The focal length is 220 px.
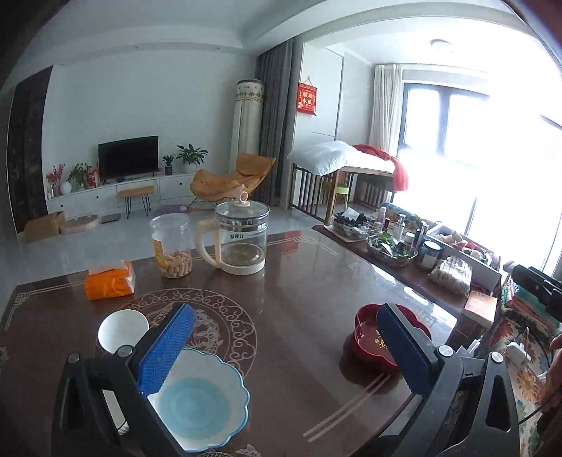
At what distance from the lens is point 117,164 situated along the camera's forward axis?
2.039m

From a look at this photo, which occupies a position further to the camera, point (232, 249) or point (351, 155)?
point (351, 155)

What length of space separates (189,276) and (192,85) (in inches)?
115.57

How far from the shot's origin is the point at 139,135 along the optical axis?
209.3 cm

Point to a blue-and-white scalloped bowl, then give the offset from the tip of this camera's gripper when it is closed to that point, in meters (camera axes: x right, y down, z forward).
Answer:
(200, 404), offset (-0.131, 0.221, 0.119)

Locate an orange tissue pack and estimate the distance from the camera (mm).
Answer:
[110,281], 414 mm

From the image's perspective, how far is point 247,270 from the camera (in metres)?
0.600

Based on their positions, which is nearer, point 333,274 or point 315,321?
point 315,321

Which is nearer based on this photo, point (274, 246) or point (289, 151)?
point (274, 246)

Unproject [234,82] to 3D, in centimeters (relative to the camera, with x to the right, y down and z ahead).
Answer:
(-72.6, -233.0, 247.7)

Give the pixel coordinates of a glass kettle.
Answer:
[242,237]

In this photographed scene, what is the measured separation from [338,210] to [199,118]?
2.265 meters

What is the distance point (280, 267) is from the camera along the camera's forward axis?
0.664m

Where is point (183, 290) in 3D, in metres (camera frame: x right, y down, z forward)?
(-0.259, 0.126, 0.506)

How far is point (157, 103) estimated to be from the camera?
6.711ft

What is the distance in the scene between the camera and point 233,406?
0.835 feet

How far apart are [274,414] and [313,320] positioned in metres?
0.243

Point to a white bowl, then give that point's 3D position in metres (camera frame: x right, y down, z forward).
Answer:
[121, 332], at (-0.324, 0.180, 0.313)

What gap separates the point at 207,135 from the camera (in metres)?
2.617

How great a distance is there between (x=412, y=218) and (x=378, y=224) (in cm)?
40.1

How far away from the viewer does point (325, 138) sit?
270.0 centimetres
